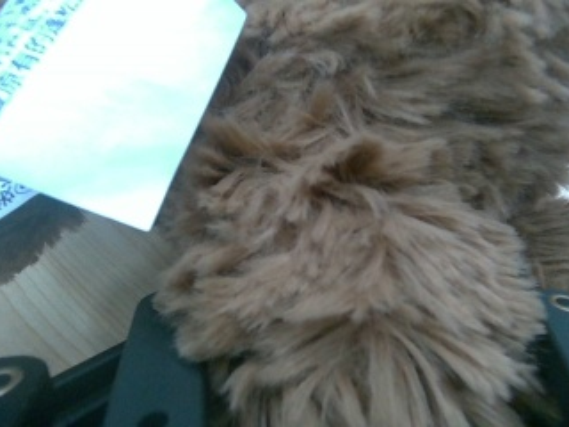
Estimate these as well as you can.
(1) how much further back is the spot at column 29, row 296 compared to the spot at column 489, row 249
Solution: 9.2cm
(2) how much further back is the spot at column 159, row 251 compared to the spot at column 441, row 314
Solution: 11.2cm
(3) Can you tell how far the spot at column 402, row 38 is from the camera?
Solution: 7.1cm
(4) In three-dimensional space, how far apart are the spot at column 441, row 314 and the spot at column 489, row 249?
Solution: 1.6cm
